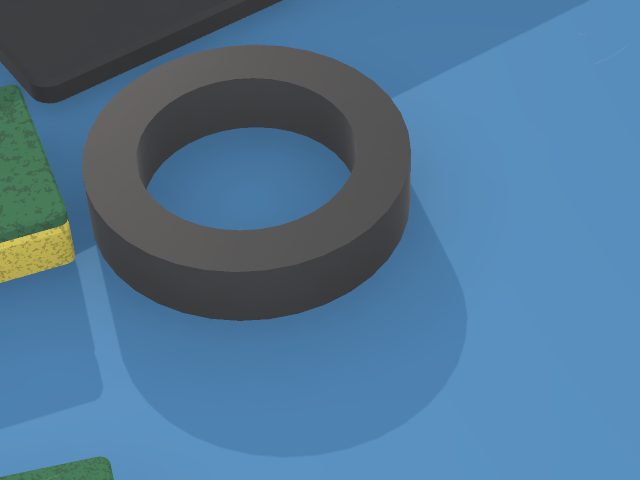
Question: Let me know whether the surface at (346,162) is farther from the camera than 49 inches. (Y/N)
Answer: N

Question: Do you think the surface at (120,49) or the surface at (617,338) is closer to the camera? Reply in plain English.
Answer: In the comparison between the surface at (120,49) and the surface at (617,338), the closer to the camera is the surface at (617,338).

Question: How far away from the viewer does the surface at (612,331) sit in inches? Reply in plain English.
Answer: Seen from the camera, the surface at (612,331) lies at a depth of 22.1 inches.

